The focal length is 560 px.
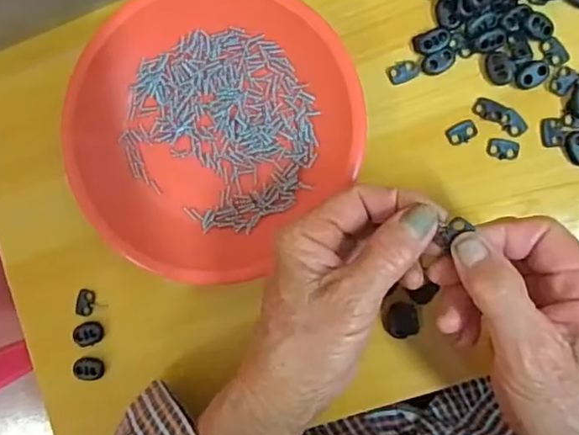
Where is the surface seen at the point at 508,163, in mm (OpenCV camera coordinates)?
(138, -36, 367)

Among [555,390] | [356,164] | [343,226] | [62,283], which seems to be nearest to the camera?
[555,390]

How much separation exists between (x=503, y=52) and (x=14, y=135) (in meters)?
0.34

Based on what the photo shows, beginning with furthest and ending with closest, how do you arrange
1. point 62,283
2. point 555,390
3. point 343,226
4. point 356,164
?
1. point 62,283
2. point 356,164
3. point 343,226
4. point 555,390

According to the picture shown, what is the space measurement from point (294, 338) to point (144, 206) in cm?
16.0

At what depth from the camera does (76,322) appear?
0.39 meters

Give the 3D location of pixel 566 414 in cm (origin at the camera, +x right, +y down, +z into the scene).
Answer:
(11.9, 8.4, 26.5)

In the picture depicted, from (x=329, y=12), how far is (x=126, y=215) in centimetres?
19.4

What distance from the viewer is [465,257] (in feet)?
0.92

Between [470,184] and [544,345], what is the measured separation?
5.22 inches

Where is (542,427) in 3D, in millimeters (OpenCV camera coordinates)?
(111, 92, 269)

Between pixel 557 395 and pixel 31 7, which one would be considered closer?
pixel 557 395

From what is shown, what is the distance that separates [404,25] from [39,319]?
1.054 feet

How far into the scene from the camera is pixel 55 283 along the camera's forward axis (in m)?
0.39

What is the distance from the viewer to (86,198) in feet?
1.20

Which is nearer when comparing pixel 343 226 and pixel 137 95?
pixel 343 226

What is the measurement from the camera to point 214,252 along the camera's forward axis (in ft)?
1.22

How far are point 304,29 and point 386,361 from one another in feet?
0.73

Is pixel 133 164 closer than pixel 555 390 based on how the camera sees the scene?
No

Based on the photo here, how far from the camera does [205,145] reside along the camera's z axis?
1.233 ft

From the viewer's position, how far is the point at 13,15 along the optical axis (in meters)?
0.36

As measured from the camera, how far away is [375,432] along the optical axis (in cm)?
38.3

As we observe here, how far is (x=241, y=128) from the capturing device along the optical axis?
1.223 feet
